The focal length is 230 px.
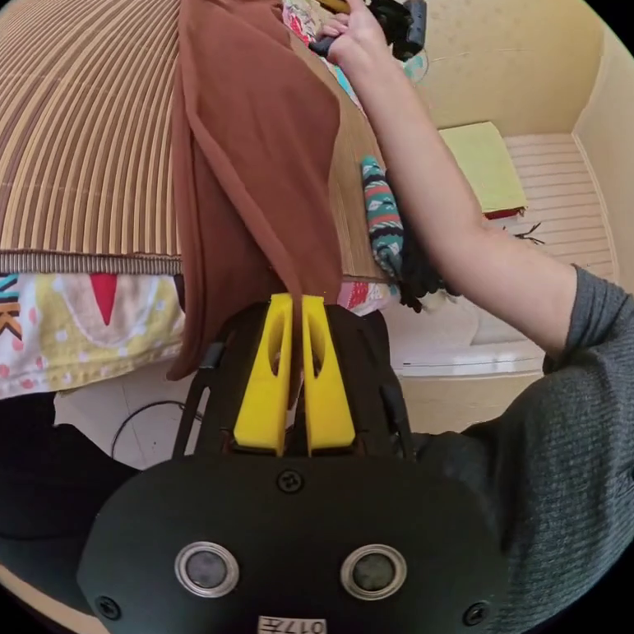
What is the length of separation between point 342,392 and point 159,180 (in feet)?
0.61

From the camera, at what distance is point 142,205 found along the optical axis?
0.12 metres

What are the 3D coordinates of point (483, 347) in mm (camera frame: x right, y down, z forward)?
(1721, 337, 2043)

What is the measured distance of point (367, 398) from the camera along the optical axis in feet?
0.25

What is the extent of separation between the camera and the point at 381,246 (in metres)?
0.57

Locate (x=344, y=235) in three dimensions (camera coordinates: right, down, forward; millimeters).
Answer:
(56, -157, 432)

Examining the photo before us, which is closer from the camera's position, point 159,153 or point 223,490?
point 223,490

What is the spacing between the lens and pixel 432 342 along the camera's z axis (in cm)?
229.3

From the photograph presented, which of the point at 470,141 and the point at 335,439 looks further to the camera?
the point at 470,141

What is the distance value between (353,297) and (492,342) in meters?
2.33

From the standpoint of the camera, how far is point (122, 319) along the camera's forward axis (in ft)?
0.39

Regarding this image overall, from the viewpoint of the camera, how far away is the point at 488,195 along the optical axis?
153.5 cm

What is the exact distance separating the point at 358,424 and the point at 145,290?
0.15m

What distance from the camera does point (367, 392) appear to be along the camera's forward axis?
7.7 centimetres

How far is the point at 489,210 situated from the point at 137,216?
92.09 inches

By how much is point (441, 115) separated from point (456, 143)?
0.30 m

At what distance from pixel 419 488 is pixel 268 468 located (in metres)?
0.04

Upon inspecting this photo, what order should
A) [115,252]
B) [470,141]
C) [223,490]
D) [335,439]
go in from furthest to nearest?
[470,141] > [115,252] > [335,439] > [223,490]

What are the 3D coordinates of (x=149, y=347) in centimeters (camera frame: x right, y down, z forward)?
(-12.2, 2.4, 14.2)

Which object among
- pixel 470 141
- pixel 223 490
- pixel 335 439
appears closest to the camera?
pixel 223 490

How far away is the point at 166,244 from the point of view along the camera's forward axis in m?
0.14

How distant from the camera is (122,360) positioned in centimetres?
12.6
